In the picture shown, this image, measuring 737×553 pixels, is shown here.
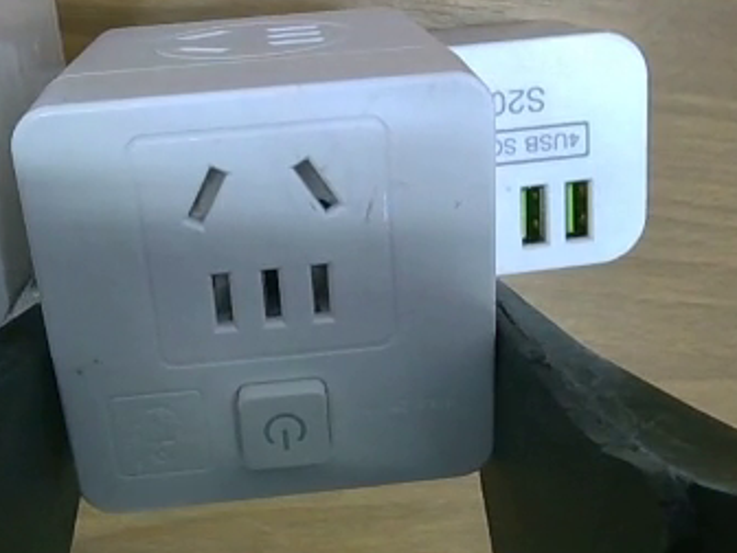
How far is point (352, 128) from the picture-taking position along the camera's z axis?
10.2 cm

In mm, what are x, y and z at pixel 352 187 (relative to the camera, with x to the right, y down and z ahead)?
(-2, -11, 105)

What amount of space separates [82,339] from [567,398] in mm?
59

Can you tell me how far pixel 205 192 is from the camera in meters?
0.103

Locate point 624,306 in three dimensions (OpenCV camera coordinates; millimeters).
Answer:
(64, 7, 223)

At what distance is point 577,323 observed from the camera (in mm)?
223

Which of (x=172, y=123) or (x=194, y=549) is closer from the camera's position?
(x=172, y=123)

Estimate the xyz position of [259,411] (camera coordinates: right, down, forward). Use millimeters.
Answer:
(-14, 17, 114)

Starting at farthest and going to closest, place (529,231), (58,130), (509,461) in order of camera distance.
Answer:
(529,231)
(509,461)
(58,130)

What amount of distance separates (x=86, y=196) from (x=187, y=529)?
0.148 m

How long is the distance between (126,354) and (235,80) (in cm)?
3.7

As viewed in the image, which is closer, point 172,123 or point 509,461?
point 172,123

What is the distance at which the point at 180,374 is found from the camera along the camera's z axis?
0.367 ft

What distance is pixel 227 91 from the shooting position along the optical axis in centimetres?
10.0

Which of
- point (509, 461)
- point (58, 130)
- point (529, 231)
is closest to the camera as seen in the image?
point (58, 130)

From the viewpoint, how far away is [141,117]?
0.099 metres

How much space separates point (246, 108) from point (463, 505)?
0.164m

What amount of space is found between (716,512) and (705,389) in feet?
0.614

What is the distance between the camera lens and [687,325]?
8.96 inches

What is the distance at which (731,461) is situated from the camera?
3.01 inches

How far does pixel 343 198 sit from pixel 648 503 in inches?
1.98

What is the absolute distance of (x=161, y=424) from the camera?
114 mm

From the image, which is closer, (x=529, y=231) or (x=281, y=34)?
(x=281, y=34)
